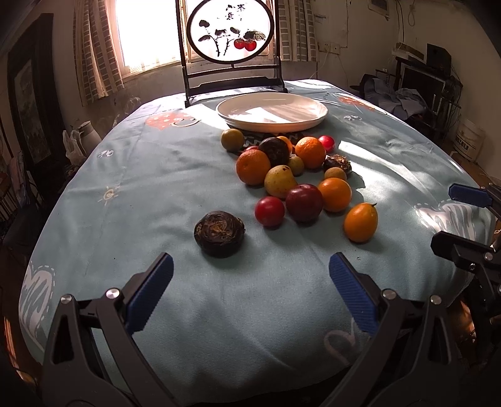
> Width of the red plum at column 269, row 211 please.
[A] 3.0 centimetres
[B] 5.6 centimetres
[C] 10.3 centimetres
[A] 3.0 centimetres
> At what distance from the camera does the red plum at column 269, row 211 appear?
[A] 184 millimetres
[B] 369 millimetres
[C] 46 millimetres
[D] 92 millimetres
[A] 184 millimetres
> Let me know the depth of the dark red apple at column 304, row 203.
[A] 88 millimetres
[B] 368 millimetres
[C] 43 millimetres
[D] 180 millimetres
[D] 180 millimetres
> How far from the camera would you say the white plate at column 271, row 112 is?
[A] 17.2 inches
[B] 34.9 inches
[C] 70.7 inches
[A] 17.2 inches
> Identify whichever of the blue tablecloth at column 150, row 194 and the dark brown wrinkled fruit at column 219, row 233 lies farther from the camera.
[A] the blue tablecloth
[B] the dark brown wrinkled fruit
[A] the blue tablecloth
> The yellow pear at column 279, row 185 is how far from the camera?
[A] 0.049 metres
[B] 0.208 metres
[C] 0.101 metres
[B] 0.208 metres
